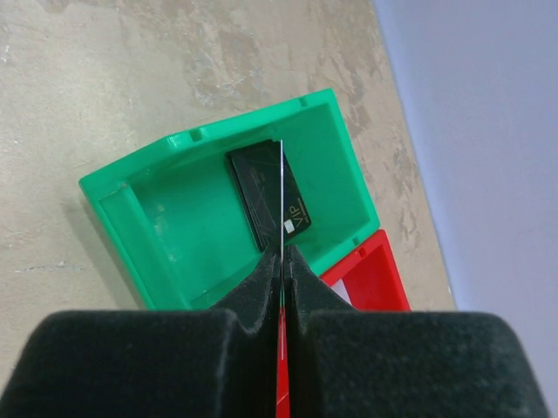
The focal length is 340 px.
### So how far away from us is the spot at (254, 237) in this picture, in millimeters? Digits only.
295

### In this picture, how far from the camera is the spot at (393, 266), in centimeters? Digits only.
29.0

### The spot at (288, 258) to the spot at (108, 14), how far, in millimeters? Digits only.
239

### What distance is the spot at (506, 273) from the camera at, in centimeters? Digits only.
45.5

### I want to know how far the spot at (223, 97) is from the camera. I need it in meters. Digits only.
0.296

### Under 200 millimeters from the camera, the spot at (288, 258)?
yes

